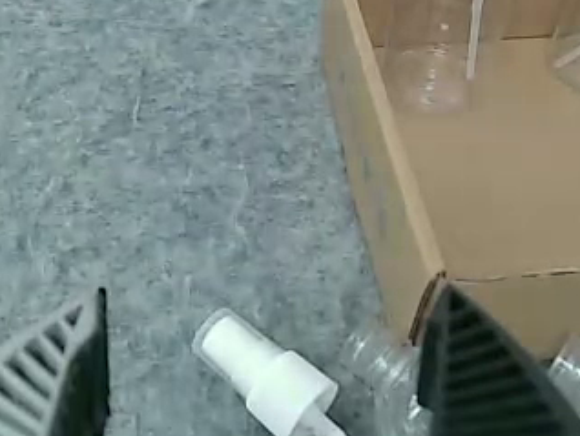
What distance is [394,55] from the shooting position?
1.133 ft

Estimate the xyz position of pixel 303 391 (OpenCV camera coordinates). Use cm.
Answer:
(0.4, 4.8, 23.4)

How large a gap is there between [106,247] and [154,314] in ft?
0.107

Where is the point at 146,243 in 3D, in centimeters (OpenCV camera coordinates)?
(-5.0, 0.9, 28.4)

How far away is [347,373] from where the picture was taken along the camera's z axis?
0.258 metres

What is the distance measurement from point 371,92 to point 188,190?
79 mm

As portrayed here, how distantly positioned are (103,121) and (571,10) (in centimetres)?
19.6

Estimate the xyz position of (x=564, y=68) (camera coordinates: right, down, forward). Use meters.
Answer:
(0.110, -0.061, 0.346)

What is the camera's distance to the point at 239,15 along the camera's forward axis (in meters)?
0.367

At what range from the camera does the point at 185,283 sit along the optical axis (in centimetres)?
27.5

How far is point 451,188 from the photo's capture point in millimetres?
306

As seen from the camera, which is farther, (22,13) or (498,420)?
(22,13)

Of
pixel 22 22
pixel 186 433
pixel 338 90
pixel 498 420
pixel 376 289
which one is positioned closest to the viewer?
pixel 498 420

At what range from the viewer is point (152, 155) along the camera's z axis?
310mm

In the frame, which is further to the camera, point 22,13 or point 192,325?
point 22,13

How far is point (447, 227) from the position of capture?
295 millimetres

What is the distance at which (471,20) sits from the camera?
311 mm

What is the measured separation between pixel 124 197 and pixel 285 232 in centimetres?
6.0

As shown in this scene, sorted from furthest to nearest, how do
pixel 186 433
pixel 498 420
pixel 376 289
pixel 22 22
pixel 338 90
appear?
pixel 22 22 > pixel 338 90 > pixel 376 289 > pixel 186 433 > pixel 498 420

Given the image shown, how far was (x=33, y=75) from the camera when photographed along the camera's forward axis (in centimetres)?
33.7

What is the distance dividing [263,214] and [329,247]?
0.027m

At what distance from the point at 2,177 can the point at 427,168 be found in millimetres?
159

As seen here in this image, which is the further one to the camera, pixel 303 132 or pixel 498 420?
pixel 303 132
